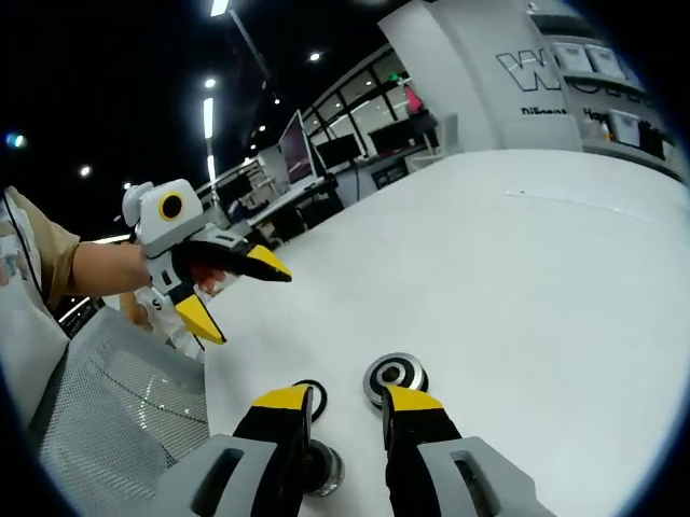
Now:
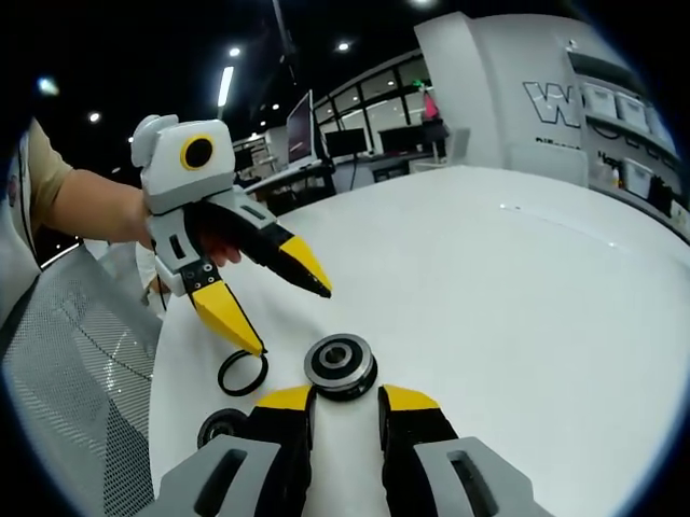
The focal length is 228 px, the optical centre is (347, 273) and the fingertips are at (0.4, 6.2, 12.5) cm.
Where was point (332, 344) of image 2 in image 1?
[387, 364]
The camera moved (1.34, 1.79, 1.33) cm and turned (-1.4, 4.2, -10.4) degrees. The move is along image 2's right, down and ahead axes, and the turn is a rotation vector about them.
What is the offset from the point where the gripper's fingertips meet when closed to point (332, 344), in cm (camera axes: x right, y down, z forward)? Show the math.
Match in image 1: (387, 364)
Lens distortion: too large to triangulate
Depth ≈ 13.7 cm
Right of the camera = (x − centre x) × depth / focal length = (332 − 347) × 13.7 / 228 = -0.9 cm
Down from the camera = (y − centre y) × depth / focal length = (344 − 273) × 13.7 / 228 = 4.3 cm
Offset = (right, down, depth) − fingertips = (-0.9, 4.3, 13.7) − (0.4, 6.2, 12.5) = (-1.3, -1.9, 1.2) cm
If I closed now, would that point be between the fingertips? no
